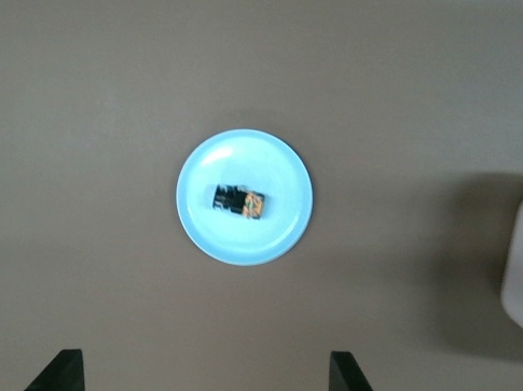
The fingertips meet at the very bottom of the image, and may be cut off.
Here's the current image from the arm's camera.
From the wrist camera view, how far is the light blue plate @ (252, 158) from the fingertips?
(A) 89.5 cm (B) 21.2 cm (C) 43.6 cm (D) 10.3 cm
(C)
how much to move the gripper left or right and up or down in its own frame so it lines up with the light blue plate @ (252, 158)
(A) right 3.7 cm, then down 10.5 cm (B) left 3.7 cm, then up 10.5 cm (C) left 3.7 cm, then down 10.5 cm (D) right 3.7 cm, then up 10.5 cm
(D)
